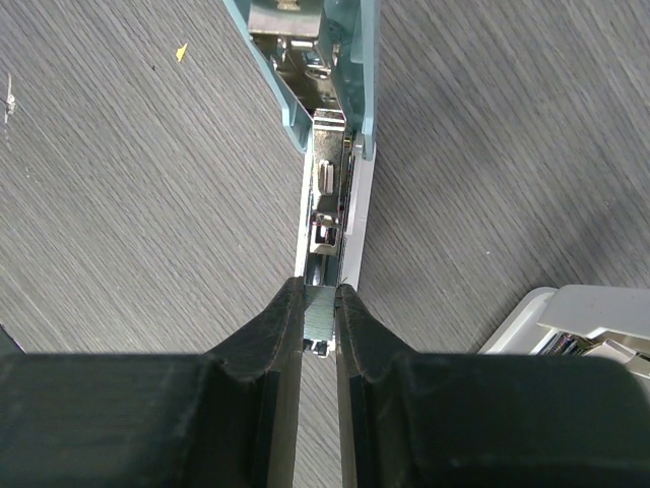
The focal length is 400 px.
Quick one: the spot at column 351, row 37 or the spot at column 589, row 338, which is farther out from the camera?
The spot at column 589, row 338.

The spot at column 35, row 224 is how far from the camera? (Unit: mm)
211 mm.

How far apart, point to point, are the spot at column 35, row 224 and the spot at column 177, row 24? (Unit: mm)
130 mm.

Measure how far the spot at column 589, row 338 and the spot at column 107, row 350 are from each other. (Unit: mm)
234 mm.

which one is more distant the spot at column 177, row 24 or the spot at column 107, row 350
The spot at column 107, row 350.

